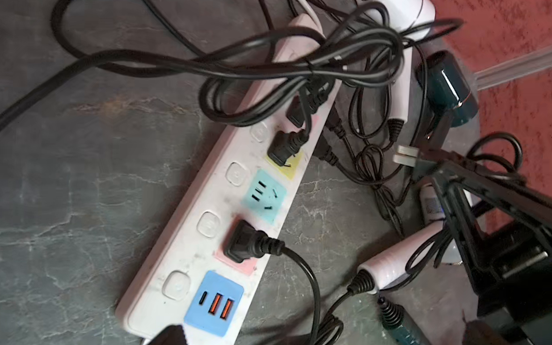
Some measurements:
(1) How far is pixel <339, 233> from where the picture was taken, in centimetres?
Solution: 34.7 centimetres
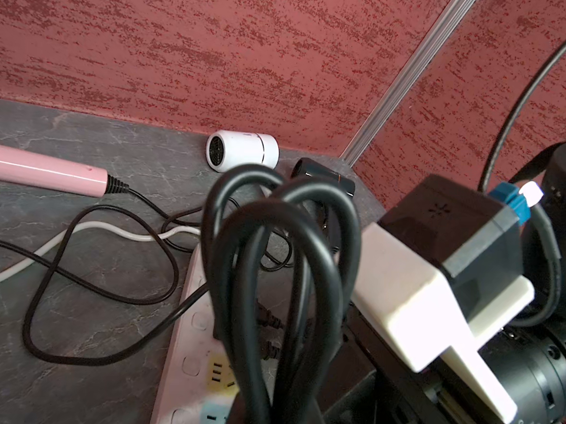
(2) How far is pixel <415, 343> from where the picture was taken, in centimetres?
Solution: 8.9 centimetres
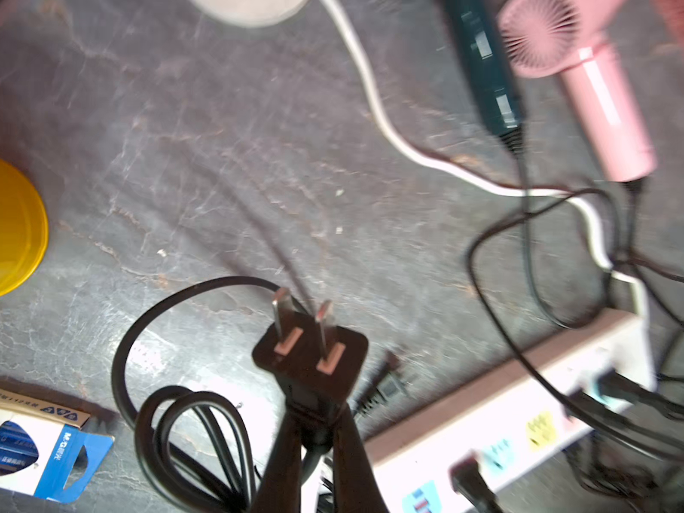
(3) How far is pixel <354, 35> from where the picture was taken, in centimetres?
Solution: 23.1 centimetres
